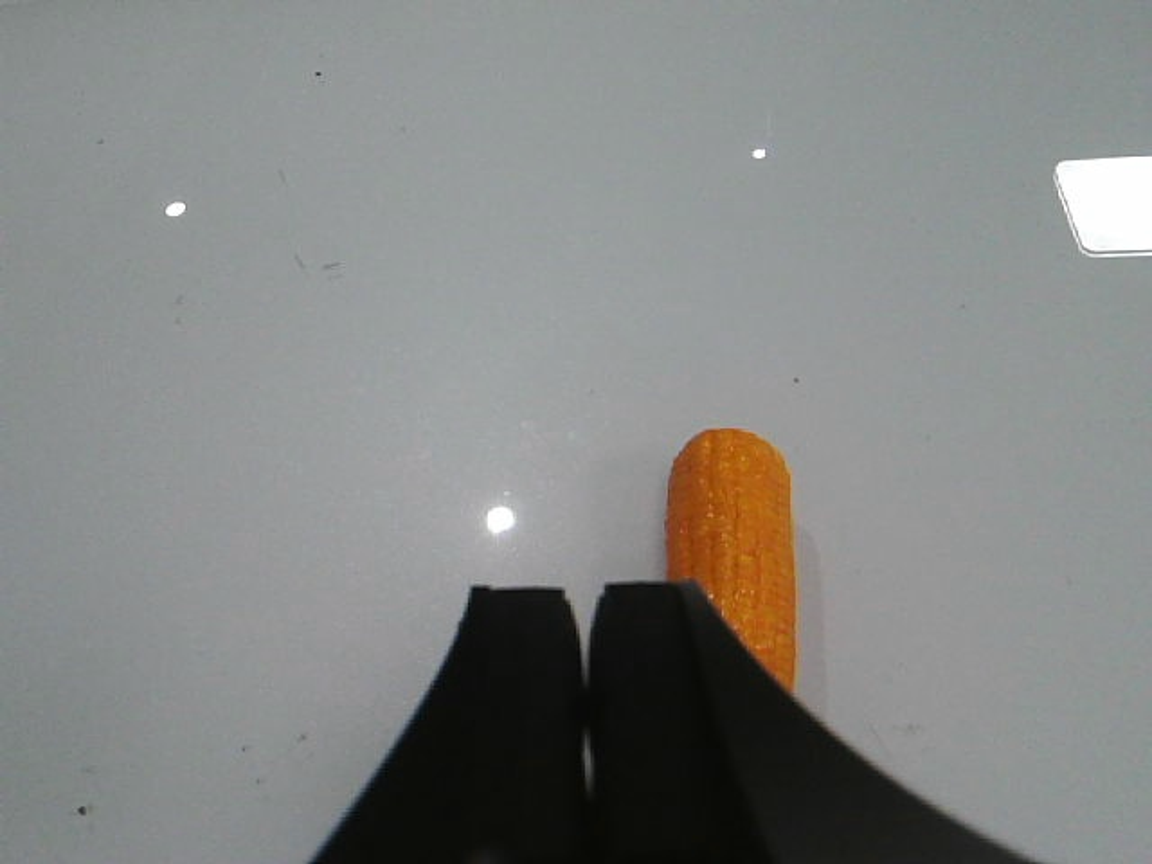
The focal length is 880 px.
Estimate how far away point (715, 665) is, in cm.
9.4
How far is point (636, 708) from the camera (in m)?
0.09
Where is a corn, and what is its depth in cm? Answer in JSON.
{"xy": [729, 485], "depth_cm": 34.2}
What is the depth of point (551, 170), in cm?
54.9
